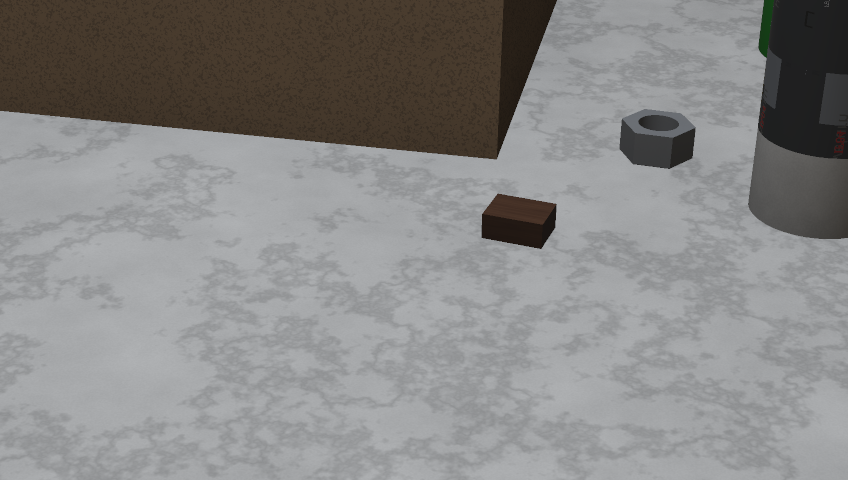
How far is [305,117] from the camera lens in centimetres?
77.7

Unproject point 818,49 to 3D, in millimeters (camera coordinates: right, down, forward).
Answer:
(169, -82, 658)

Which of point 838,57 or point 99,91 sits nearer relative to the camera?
point 838,57

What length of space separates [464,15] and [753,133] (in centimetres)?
17.4

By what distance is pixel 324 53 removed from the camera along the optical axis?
75.9 cm

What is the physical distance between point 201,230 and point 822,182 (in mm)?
279

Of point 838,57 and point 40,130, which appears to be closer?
point 838,57

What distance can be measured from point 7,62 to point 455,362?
333 millimetres

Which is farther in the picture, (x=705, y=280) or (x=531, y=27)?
(x=531, y=27)

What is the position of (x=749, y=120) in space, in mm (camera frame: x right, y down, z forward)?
(173, -63, 816)

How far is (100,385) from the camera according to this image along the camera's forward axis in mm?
580

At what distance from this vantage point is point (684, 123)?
30.22 inches

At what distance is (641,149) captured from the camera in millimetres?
759

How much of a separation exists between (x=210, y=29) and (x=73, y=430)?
0.274 meters

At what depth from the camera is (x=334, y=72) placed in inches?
30.01

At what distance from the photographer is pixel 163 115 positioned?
792mm

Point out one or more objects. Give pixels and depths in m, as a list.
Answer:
- nut (657,138): 0.754 m

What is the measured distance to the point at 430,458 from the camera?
0.542 m
